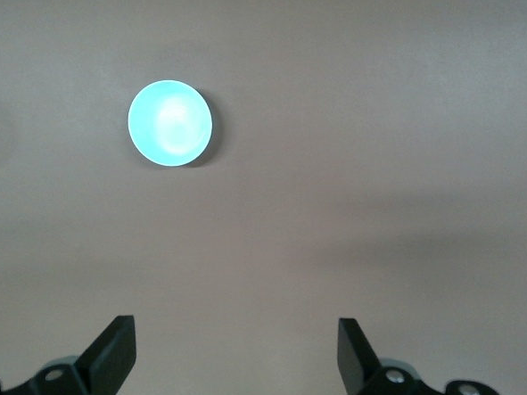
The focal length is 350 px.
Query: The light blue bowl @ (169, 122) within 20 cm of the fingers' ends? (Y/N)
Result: N
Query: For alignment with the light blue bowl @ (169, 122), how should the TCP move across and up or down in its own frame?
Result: 12.8 cm to the left, 13.6 cm up
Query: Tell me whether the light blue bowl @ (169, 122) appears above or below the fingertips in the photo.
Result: above
